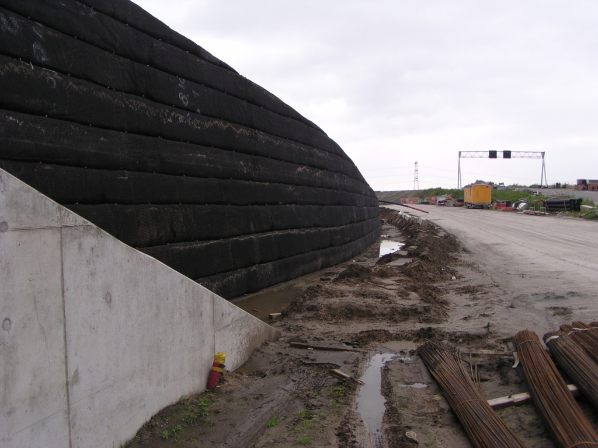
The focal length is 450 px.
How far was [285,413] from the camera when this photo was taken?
13.3 feet

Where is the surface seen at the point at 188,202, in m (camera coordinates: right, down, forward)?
(-1.68, -0.33, 6.86)

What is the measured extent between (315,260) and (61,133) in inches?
276

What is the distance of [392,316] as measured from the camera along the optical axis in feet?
22.9

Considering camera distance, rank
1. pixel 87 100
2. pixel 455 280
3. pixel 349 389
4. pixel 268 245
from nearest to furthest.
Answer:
pixel 349 389 < pixel 87 100 < pixel 268 245 < pixel 455 280

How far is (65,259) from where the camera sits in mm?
2859

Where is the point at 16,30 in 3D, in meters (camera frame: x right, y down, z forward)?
(-2.92, -2.00, 4.64)

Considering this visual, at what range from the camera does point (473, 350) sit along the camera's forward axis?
17.4ft

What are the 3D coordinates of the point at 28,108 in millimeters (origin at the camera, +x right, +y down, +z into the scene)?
(-2816, -1203, 4688)

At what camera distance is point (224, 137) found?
7.89 meters

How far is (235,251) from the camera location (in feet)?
25.5

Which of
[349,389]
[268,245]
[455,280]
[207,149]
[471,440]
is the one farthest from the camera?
[455,280]

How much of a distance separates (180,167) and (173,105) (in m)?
0.95

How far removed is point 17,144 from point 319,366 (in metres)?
3.96

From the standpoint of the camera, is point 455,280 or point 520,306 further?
point 455,280

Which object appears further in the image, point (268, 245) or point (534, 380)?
point (268, 245)

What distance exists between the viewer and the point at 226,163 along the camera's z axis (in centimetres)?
788

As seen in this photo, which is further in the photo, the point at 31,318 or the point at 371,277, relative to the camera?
the point at 371,277

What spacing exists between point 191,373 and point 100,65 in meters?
3.96

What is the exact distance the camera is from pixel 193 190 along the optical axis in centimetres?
697

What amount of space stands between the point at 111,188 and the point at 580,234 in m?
17.8

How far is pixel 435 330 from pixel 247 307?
9.95 ft

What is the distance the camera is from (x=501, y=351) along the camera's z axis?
5168 mm
